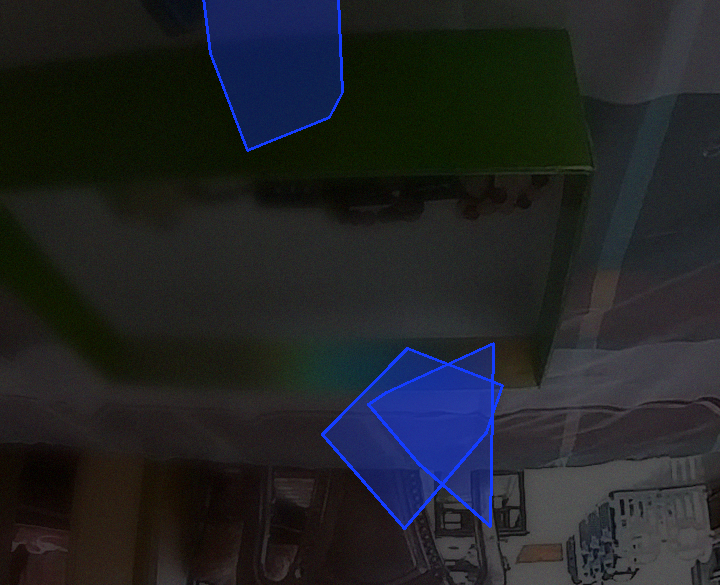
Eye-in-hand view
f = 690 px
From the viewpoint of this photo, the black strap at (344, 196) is thirty-two centimetres away.
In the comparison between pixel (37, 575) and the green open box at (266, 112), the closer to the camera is the green open box at (266, 112).
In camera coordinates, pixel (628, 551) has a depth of four hundred forty-five centimetres.
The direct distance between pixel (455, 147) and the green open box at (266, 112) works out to seven centimetres.
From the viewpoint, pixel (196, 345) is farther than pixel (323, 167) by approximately twenty-one centimetres.
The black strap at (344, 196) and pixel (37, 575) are six hundred fifty-five centimetres apart.
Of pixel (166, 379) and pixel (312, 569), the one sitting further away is pixel (312, 569).
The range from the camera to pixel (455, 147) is twenty-two centimetres.
